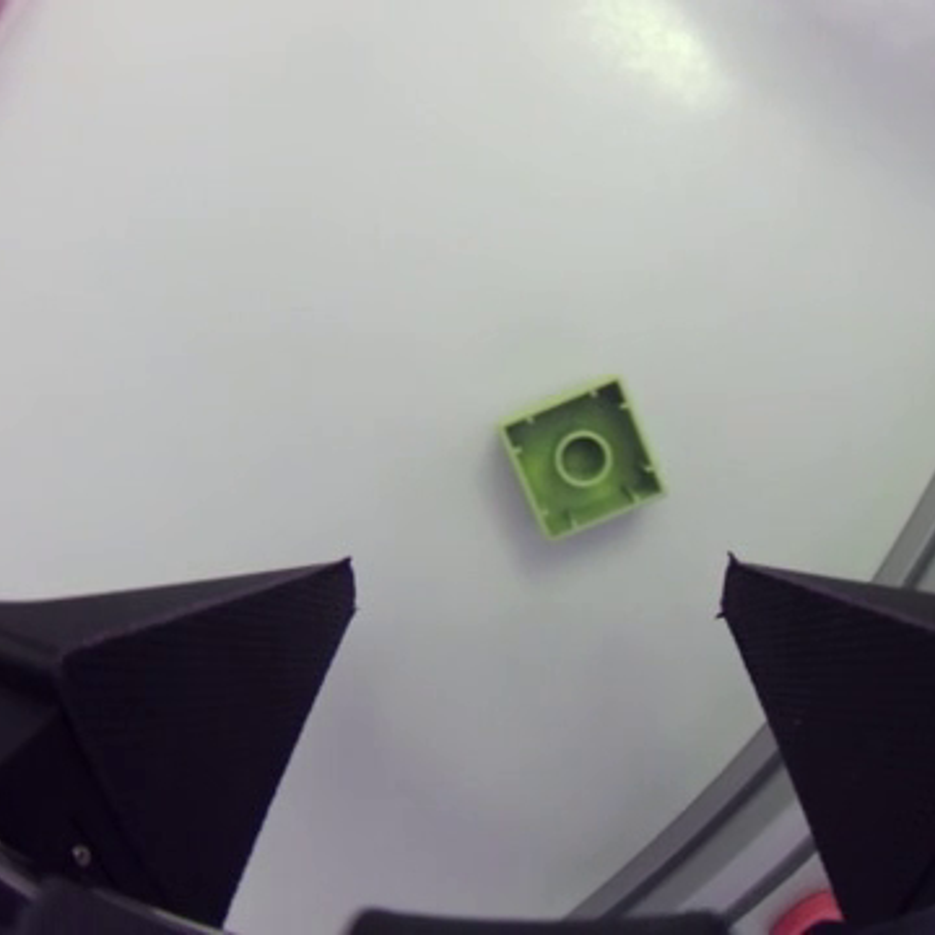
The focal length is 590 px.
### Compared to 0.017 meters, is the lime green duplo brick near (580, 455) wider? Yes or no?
Yes

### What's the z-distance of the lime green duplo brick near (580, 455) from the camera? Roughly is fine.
The range from the camera to the lime green duplo brick near (580, 455) is 14 centimeters.

